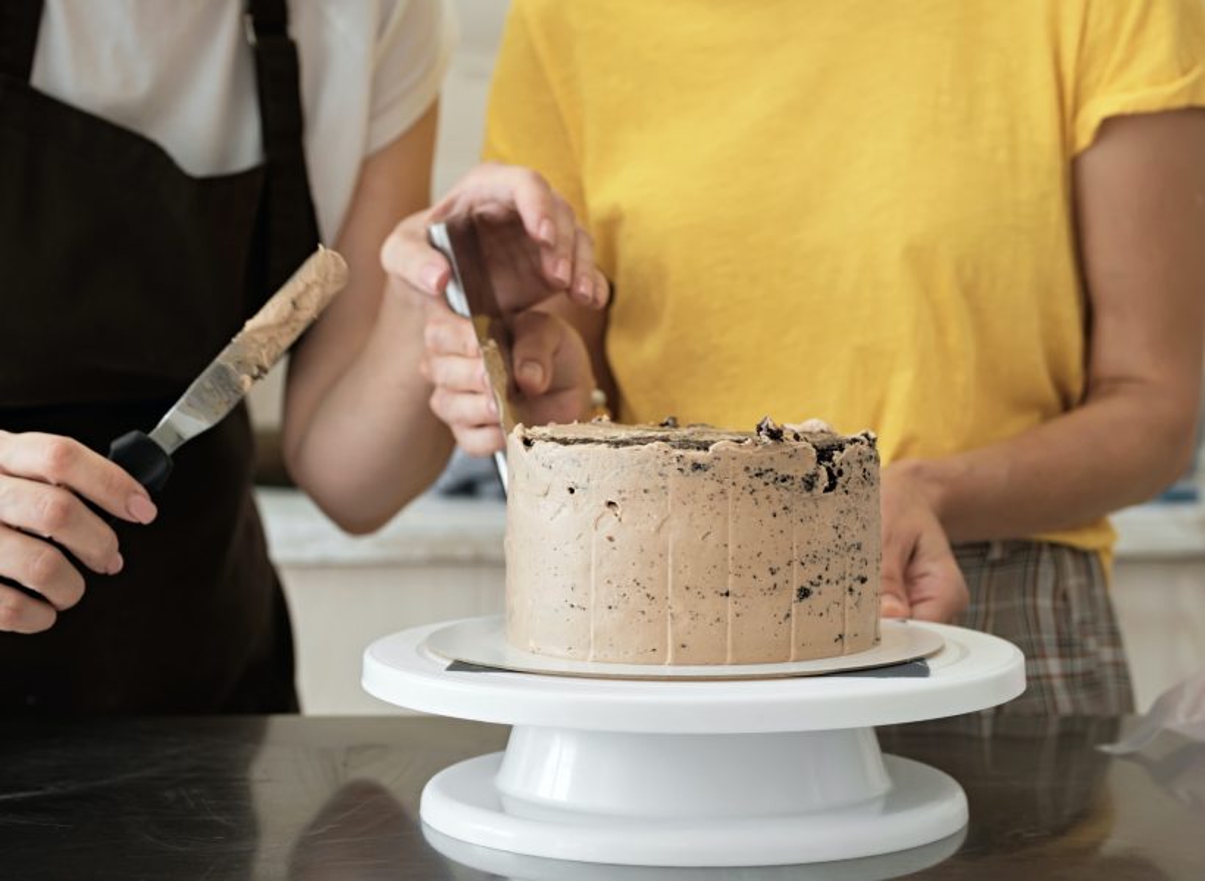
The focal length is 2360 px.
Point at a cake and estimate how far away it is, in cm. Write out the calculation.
Location: (691, 542)
Edges: (506, 542), (876, 545)
Apparent size = √((876 − 506)² + (545 − 542)²) = 370 px
Physical size ≈ 16.1 cm
Depth = focal length × physical size / apparent size = 2360 × 16.1 / 370 = 102.7 cm
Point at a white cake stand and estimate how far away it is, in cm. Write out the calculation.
Location: (692, 759)
Edges: (375, 695), (1022, 689)
Apparent size = √((1022 − 375)² + (695 − 689)²) = 647 px
Physical size ≈ 27.3 cm
Depth = focal length × physical size / apparent size = 2360 × 27.3 / 647 = 99.6 cm
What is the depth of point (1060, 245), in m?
1.378
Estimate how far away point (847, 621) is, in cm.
104.8
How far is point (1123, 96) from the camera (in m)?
1.336
